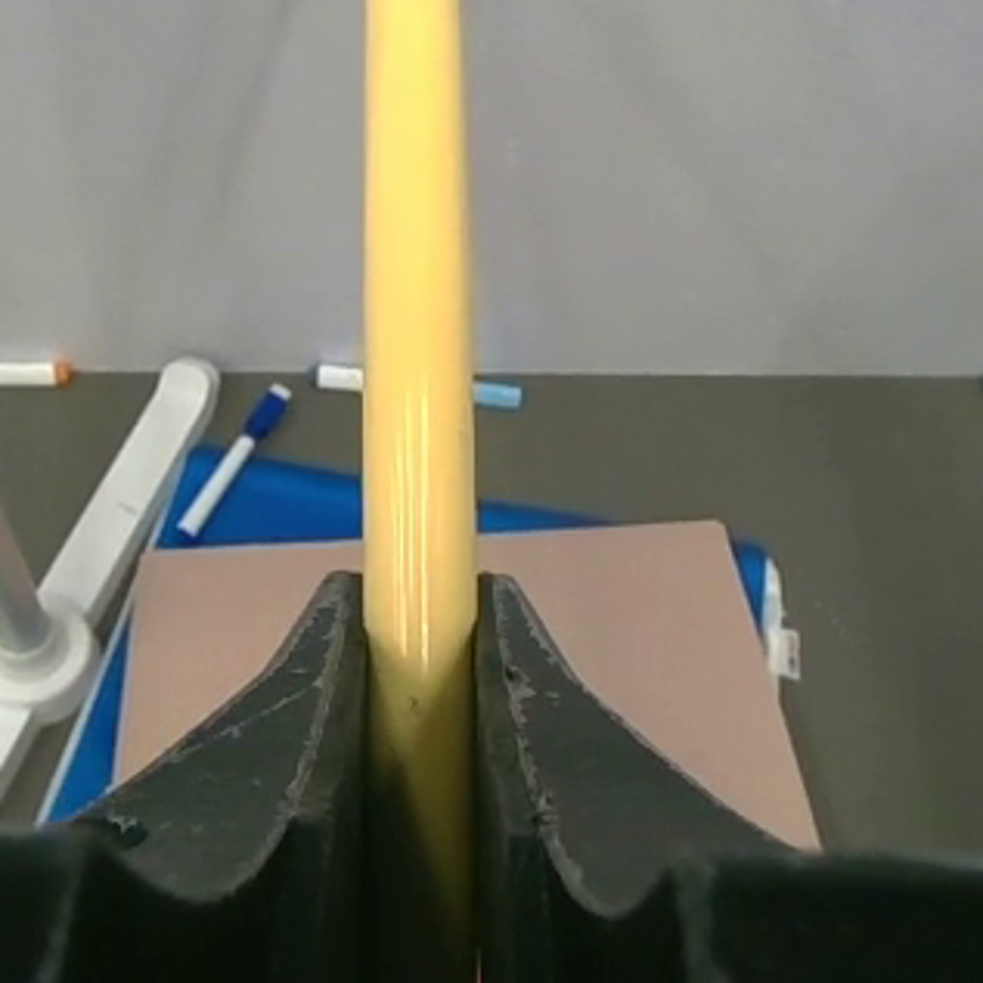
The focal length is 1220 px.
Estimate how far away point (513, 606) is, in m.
0.130
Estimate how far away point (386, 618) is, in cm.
11.9
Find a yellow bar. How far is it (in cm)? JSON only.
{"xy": [413, 255], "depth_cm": 13.0}
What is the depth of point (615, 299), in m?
0.670
